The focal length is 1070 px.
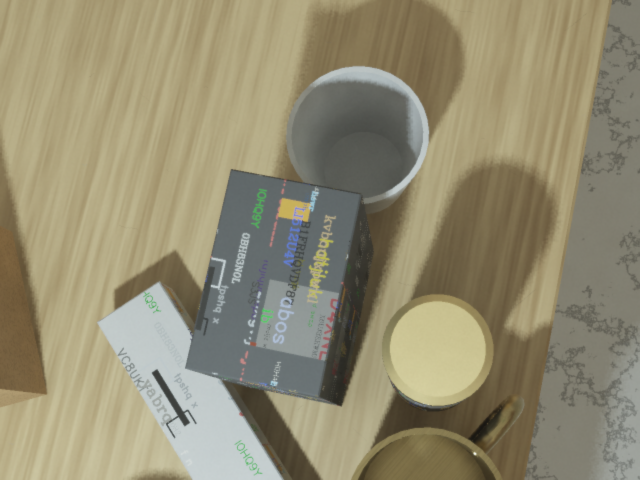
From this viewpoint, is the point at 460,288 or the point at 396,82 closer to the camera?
the point at 396,82

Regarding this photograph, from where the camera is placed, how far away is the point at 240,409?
24.01 inches

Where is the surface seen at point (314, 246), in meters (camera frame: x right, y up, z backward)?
(-0.003, -0.003, -0.494)

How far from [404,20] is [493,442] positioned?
28.0 centimetres

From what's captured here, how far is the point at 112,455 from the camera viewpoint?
0.645 metres

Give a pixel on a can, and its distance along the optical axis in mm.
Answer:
(437, 352), 507 mm

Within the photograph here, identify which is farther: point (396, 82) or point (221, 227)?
point (396, 82)

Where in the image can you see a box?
(284, 288)

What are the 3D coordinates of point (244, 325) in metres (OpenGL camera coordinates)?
(-0.034, -0.039, -0.491)

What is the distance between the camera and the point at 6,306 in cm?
62.6

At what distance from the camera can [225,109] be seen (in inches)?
26.72

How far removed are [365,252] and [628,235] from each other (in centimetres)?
75.4

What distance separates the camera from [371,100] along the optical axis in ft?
2.038

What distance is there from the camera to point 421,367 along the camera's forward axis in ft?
1.662

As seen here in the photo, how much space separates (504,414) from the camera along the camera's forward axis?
0.545 metres

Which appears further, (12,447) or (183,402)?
(12,447)

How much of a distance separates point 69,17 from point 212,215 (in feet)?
0.540

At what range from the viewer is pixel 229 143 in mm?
674

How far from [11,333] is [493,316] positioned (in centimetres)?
28.3
